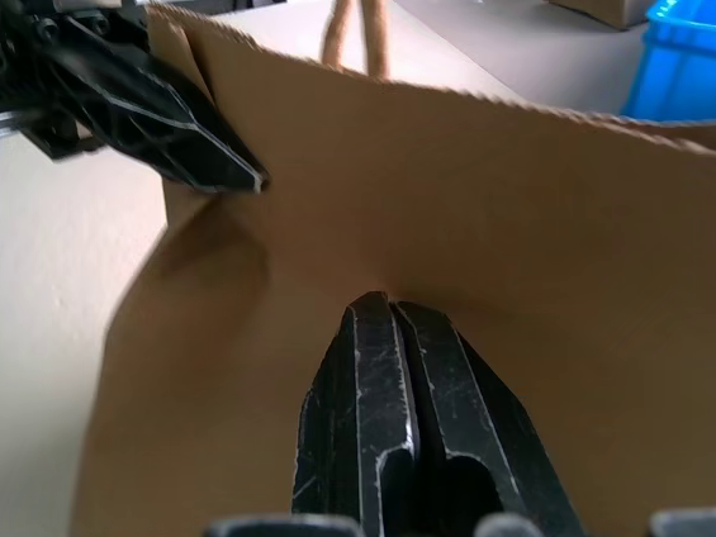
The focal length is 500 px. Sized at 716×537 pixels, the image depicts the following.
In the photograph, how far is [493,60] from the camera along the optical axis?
394 mm

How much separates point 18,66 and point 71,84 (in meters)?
0.024

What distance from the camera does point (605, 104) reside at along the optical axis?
339 millimetres

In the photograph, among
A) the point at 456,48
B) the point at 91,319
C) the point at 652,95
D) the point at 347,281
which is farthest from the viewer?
the point at 456,48

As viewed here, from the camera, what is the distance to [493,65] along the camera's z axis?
0.388 meters

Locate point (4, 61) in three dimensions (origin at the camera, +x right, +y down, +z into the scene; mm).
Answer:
(-99, -58, 136)

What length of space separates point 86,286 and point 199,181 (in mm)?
150

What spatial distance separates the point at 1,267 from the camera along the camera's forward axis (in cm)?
25.0

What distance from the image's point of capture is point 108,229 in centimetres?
26.8

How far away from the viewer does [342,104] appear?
0.090 meters

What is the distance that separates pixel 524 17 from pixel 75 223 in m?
0.408

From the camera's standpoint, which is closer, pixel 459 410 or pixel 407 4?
pixel 459 410

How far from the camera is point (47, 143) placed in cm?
15.3

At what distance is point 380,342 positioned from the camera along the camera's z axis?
72 millimetres

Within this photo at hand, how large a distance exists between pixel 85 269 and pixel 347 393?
0.750 ft

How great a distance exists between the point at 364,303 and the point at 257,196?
0.049 m

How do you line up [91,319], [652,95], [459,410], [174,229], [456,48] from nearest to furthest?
1. [459,410]
2. [174,229]
3. [91,319]
4. [652,95]
5. [456,48]

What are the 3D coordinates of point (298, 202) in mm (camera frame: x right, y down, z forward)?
(-13, -15, 112)

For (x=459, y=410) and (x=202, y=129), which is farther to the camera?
(x=202, y=129)

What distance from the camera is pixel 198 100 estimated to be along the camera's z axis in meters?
0.119

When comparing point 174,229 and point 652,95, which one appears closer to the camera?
point 174,229

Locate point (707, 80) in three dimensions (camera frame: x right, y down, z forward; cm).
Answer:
(19.8, -10.7, 28.0)

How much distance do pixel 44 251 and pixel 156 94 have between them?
7.08 inches
